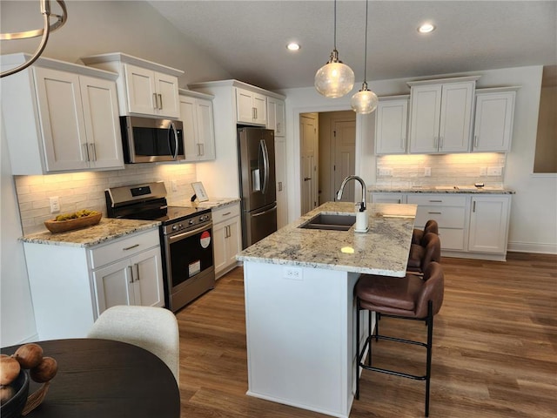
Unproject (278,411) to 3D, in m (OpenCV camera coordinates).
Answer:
(0.00, 1.16, 2.03)

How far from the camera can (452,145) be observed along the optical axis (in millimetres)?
4555

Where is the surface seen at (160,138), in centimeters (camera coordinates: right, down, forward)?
(-113, -68, 337)

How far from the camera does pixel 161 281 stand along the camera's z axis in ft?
10.2

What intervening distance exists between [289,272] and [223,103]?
116 inches

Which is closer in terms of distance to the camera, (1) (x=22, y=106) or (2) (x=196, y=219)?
(1) (x=22, y=106)

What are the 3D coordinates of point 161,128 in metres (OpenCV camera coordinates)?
(-1.11, -0.77, 3.36)

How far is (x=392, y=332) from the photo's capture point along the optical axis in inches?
113

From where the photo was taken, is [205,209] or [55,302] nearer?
[55,302]

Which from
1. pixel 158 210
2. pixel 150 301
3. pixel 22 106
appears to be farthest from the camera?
pixel 158 210

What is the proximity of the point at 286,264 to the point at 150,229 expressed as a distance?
1535 mm

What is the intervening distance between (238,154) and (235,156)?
5cm

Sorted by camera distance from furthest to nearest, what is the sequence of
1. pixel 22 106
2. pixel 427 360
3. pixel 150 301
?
pixel 150 301, pixel 22 106, pixel 427 360

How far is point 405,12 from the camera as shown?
3486mm

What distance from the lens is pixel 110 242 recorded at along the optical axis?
254cm

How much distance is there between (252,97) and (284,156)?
1373mm

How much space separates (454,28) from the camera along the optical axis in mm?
3689

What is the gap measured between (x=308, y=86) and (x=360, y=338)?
167 inches

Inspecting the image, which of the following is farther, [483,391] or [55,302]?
[55,302]

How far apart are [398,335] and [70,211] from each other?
2.87 m

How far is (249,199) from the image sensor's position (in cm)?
446

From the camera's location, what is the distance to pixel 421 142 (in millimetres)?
4676

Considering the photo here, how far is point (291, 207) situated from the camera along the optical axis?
606 cm
